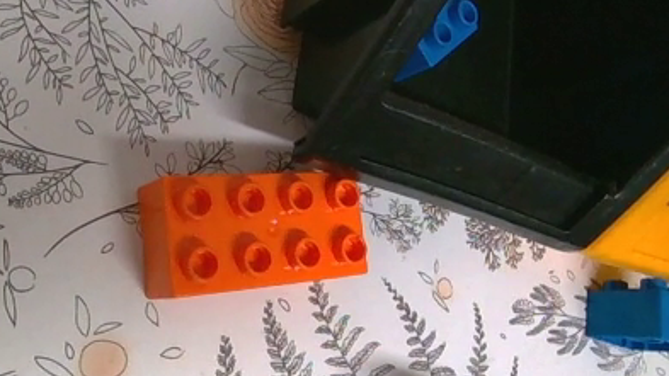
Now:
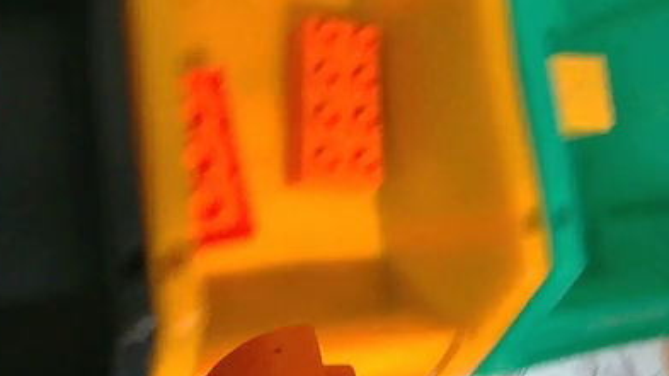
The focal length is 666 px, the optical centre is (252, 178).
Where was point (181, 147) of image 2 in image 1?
out of view
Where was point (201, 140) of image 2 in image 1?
hidden
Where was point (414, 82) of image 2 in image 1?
out of view
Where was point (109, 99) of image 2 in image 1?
out of view
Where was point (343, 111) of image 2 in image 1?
out of view
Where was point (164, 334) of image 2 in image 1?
out of view
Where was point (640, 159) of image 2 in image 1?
out of view
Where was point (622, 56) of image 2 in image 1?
out of view
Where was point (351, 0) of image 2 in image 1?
out of view
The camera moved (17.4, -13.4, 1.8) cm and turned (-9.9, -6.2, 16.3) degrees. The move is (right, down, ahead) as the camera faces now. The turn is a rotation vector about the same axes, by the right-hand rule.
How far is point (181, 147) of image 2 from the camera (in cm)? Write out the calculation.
Match in image 1: out of view, so can't triangulate
Estimated depth ≈ 16.6 cm
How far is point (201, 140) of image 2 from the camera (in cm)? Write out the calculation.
Match in image 1: hidden, so can't triangulate
Estimated depth ≈ 23.2 cm
